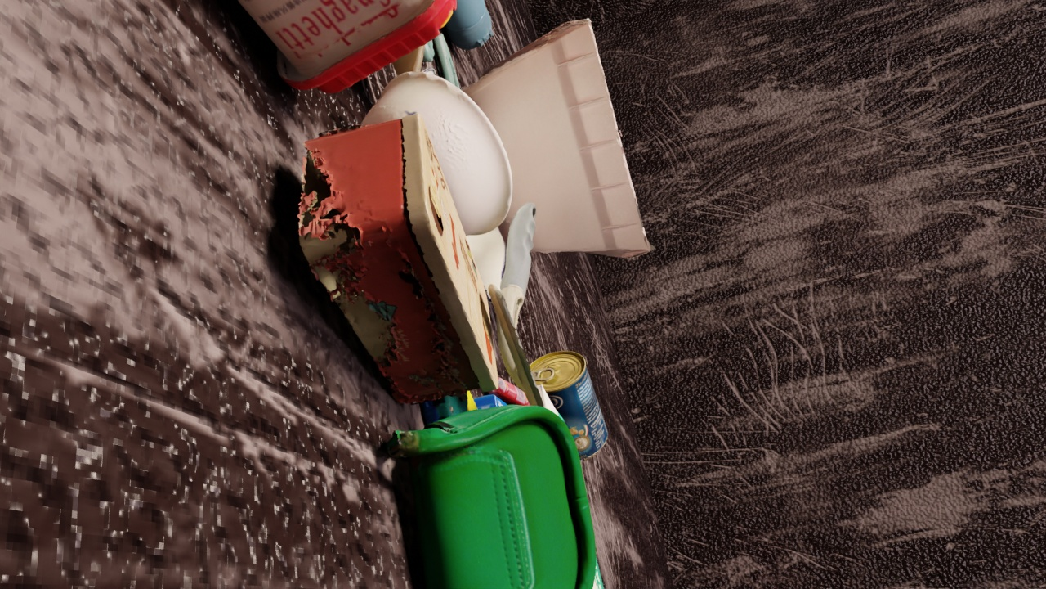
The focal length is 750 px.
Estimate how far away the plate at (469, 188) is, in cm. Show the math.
Edges: (399, 75), (501, 283)
Physical size ~ 20.1 cm
Size in pixels = sqrt((501 - 399)**2 + (283 - 75)**2) = 232 px
Depth = focal length * physical size / size in pixels = 750 * 20.1 / 232 = 65.0 cm
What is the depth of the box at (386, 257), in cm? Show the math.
Edges: (344, 130), (439, 399)
Physical size ~ 16.2 cm
Size in pixels = sqrt((439 - 344)**2 + (399 - 130)**2) = 285 px
Depth = focal length * physical size / size in pixels = 750 * 16.2 / 285 = 42.6 cm
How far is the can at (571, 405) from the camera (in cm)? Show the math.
Edges: (545, 354), (602, 447)
Physical size ~ 12.9 cm
Size in pixels = sqrt((602 - 545)**2 + (447 - 354)**2) = 109 px
Depth = focal length * physical size / size in pixels = 750 * 12.9 / 109 = 88.8 cm
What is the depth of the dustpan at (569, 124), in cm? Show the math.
Edges: (566, 22), (628, 257)
Physical size ~ 25.8 cm
Size in pixels = sqrt((628 - 566)**2 + (257 - 22)**2) = 243 px
Depth = focal length * physical size / size in pixels = 750 * 25.8 / 243 = 79.6 cm
